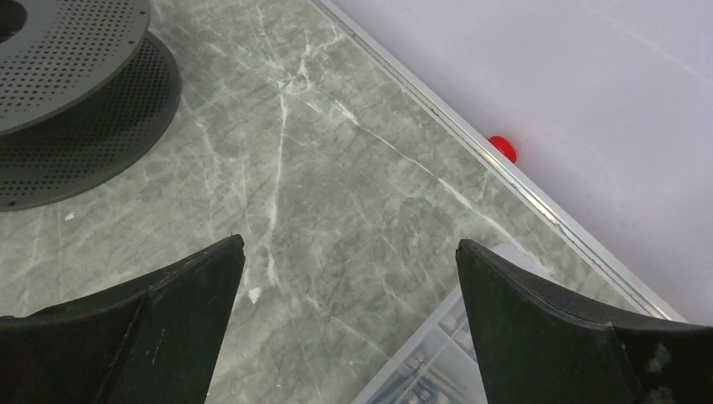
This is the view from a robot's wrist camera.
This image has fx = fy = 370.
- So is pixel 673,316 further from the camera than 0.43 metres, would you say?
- No.
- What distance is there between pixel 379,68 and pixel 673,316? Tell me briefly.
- My estimate is 0.298 metres.
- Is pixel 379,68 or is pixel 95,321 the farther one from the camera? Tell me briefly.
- That would be pixel 379,68.
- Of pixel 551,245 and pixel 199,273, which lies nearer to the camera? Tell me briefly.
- It looks like pixel 199,273 is nearer.
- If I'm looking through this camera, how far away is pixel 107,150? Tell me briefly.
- Roughly 0.259 metres from the viewpoint.
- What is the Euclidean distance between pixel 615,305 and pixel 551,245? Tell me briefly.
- 0.055 metres or so.
